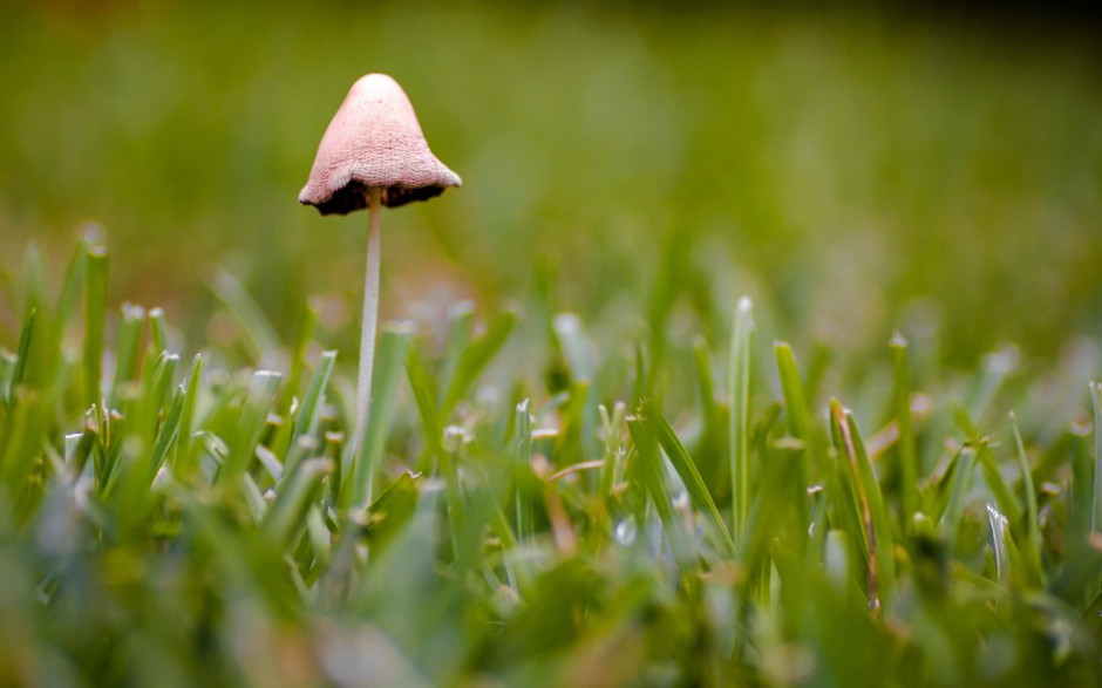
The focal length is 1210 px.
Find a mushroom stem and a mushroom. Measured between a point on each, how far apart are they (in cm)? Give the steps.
Mushroom stem: at (368, 320), depth ~ 16.3 cm
Mushroom: at (373, 179), depth ~ 15.1 cm
Difference in the image plane ~ 1.7 cm
Depth difference = 16.3 - 15.1 = 1.2 cm
Distance = sqrt(difference in the image plane**2 + depth difference**2) = sqrt(1.7**2 + 1.2**2) = 2.1 cm
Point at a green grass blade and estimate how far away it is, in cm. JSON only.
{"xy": [741, 414], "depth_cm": 18.0}
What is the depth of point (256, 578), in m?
0.134
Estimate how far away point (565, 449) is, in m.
0.193
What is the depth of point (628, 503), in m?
0.170
